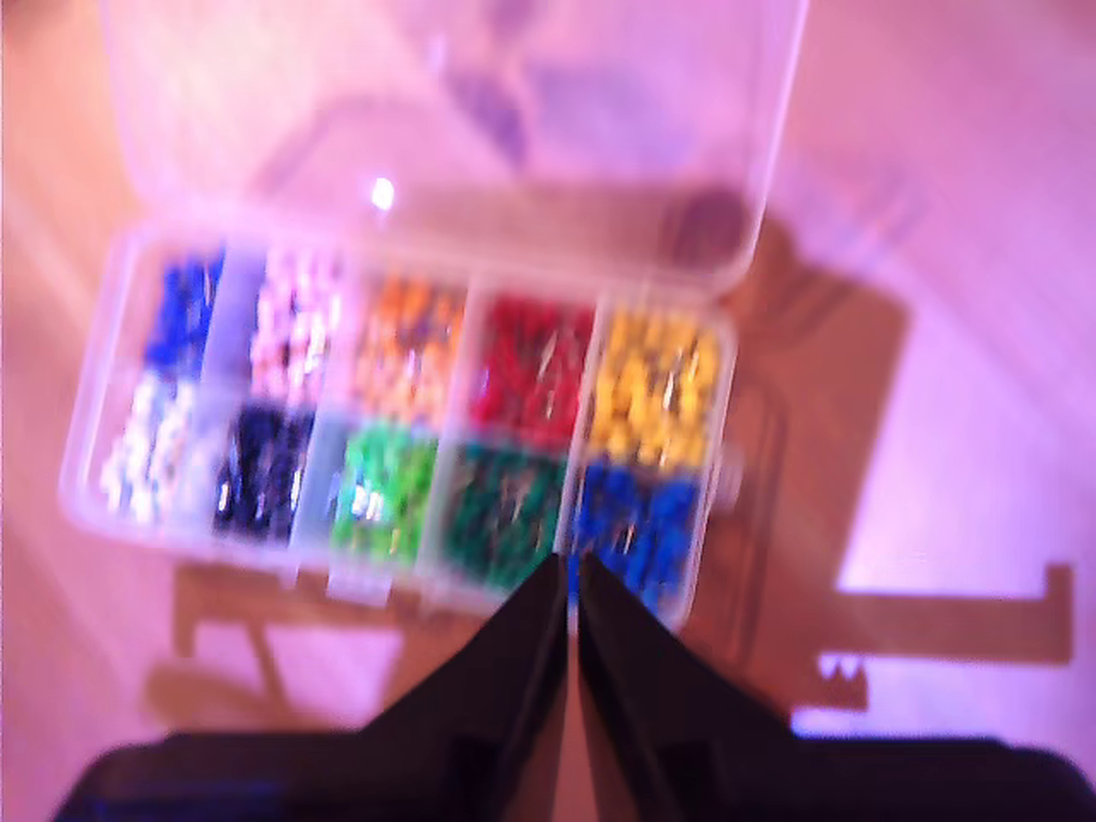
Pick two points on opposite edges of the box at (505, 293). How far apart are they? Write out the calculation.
Actual size ≈ 13.8 cm
Opposite edges: (109, 258), (722, 313)
Size in pixels = √((722 − 109)² + (313 − 258)²) = 615 px
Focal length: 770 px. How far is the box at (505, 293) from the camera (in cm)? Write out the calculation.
Distance from the camera = focal length × actual size ÷ size in pixels = 770 × 13.8 ÷ 615 = 17.3 cm
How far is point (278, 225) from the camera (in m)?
0.168
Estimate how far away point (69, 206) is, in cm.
18.1
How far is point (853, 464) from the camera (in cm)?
15.5
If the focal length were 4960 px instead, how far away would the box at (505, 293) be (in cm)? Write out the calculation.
Distance from the camera = focal length × actual size ÷ size in pixels = 4960 × 13.8 ÷ 615 = 111.3 cm
